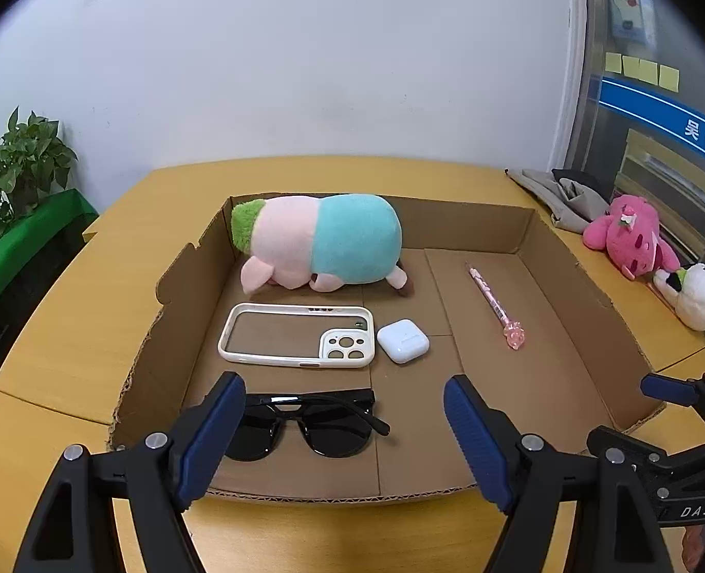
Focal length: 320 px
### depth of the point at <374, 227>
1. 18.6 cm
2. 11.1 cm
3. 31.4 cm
3

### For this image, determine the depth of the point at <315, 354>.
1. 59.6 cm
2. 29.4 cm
2

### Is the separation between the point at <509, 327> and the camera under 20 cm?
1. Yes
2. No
2

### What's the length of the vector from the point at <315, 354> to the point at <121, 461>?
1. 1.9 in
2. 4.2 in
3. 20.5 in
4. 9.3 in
4

